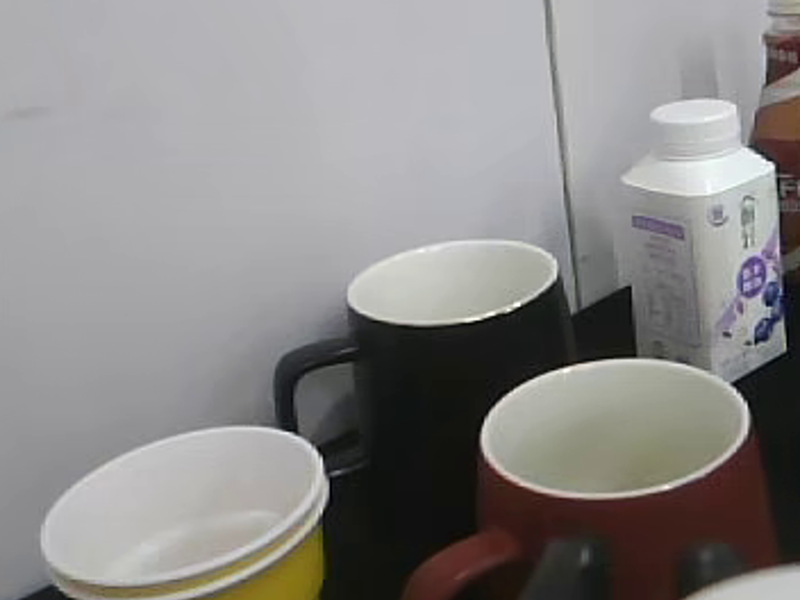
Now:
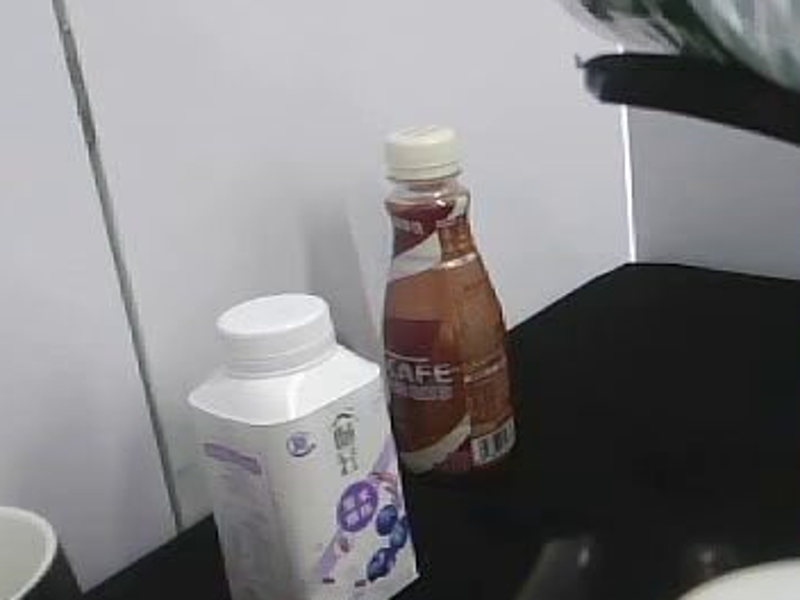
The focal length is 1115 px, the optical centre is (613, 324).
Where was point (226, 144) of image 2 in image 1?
out of view
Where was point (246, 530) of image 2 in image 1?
[661, 291]
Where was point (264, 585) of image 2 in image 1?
[672, 337]
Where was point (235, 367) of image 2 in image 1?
[664, 151]
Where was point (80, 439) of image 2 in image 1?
[518, 220]
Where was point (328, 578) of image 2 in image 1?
[727, 332]
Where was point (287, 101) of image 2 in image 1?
out of view
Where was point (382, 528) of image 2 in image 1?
[767, 300]
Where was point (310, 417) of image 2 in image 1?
[725, 193]
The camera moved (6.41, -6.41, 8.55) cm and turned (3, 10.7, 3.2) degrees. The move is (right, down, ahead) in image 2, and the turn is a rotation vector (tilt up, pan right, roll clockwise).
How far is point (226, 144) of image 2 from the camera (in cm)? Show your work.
Same point in image 1: out of view, so can't triangulate
Depth ≈ 49.7 cm
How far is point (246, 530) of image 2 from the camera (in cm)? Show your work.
Same point in image 1: (661, 291)
Lens distortion: small
Corrected for the turn = (661, 291) rotated by (-3, -10.7, -3.2) degrees = (451, 353)
Shift in x = 451 - 246 = 205 px
Pixels from centre = 451 - 613 = -162 px
Depth = (focal length · move right - pixels from centre · move ahead) / shift = (1115 · 6.41 - (-162) · 8.55) / 205 = (7147.15 - (-1385.1)) / 205 = 8532.25 / 205 = 41.6 cm
